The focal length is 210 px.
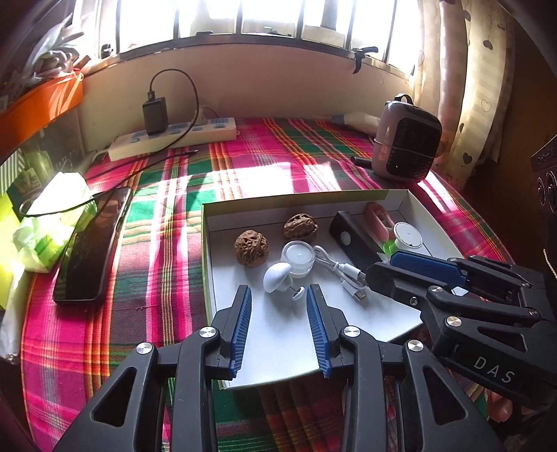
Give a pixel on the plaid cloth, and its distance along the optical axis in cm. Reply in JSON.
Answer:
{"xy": [243, 174], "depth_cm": 27.7}

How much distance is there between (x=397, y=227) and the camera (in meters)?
0.19

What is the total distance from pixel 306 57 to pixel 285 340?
0.55 metres

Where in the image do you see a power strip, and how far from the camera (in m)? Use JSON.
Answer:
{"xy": [171, 136], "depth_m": 0.317}

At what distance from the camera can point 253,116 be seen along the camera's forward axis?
1.512 ft

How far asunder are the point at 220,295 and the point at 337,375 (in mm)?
114

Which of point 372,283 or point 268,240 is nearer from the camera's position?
point 372,283

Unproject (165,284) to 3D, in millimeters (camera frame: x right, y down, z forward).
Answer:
(-94, 40, 159)

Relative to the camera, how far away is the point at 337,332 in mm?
79

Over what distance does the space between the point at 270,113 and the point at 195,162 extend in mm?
277

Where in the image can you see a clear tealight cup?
[298, 256]

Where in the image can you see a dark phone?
[90,243]

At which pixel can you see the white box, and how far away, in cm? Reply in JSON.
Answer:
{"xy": [410, 198], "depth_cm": 22.8}

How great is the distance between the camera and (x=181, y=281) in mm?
163

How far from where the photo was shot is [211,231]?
0.20m

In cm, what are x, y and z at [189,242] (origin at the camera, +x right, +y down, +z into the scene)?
(-8.4, 0.6, 19.2)

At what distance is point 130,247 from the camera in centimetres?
17.9

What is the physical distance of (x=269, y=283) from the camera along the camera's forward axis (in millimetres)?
150

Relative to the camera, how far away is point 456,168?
64.9cm

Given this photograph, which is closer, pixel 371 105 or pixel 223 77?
pixel 223 77

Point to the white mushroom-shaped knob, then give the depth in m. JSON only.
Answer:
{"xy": [276, 276], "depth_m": 0.149}

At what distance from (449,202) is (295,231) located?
13.58 inches

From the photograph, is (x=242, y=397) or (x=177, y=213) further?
(x=177, y=213)
